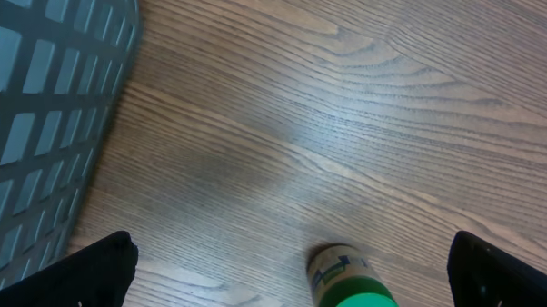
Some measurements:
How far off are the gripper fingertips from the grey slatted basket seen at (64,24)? Estimated at 15.1 centimetres.
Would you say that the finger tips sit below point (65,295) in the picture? No.
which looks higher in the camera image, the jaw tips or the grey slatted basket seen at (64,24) The grey slatted basket seen at (64,24) is higher in the camera image.
